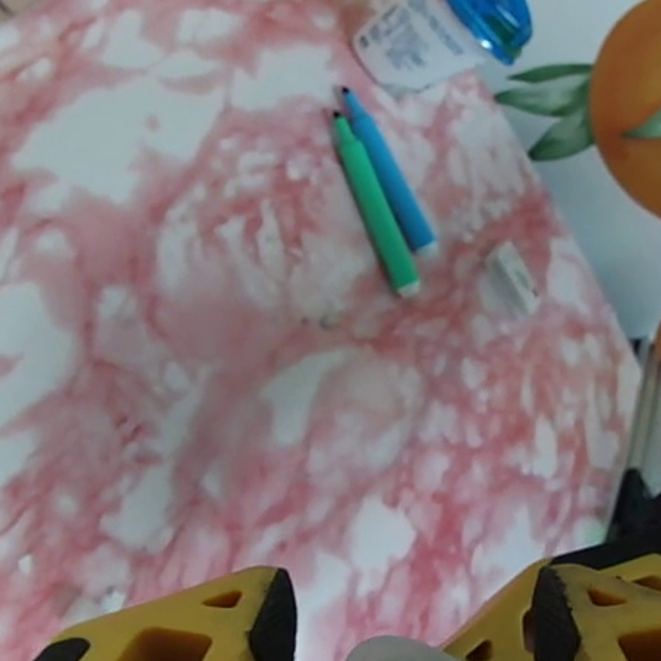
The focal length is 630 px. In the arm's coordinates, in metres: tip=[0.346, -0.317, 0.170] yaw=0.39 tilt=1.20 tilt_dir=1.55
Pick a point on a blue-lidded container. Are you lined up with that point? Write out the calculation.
Blue-lidded container: at (462, 16)
Going straight down, the gripper lands at: (97, 580)
Error right in the image ≈ 0.110 m
Error up in the image ≈ 0.336 m
Image right, in the arm's axes = (cos(yaw), sin(yaw)) = (cos(0.39), sin(0.39)) = (0.925, 0.380)
Image up, in the arm's axes = (-sin(yaw), cos(yaw)) = (-0.380, 0.925)
Move = error right * image right + error up * image up = 0.110 * (0.925, 0.380) + 0.336 * (-0.380, 0.925) = (-0.026, 0.353) m
Target = tip + move = (0.346, -0.317) + (-0.026, 0.353) = (0.320, 0.036) m
Distance to move = sqrt((-0.026)^2 + 0.353^2) = 0.354 m
Lined up (within 0.02 m)? 0.354 >= 0.02, so no
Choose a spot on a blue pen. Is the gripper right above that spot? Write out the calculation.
Blue pen: at (418, 233)
Going straight down, the gripper lands at: (97, 580)
Error right in the image ≈ 0.158 m
Error up in the image ≈ 0.229 m
Image right, in the arm's axes = (cos(yaw), sin(yaw)) = (cos(0.39), sin(0.39)) = (0.925, 0.380)
Image up, in the arm's axes = (-sin(yaw), cos(yaw)) = (-0.380, 0.925)
Move = error right * image right + error up * image up = 0.158 * (0.925, 0.380) + 0.229 * (-0.380, 0.925) = (0.059, 0.272) m
Target = tip + move = (0.346, -0.317) + (0.059, 0.272) = (0.405, -0.045) m
Distance to move = sqrt(0.059^2 + 0.272^2) = 0.278 m
Lined up (within 0.02 m)? 0.278 >= 0.02, so no
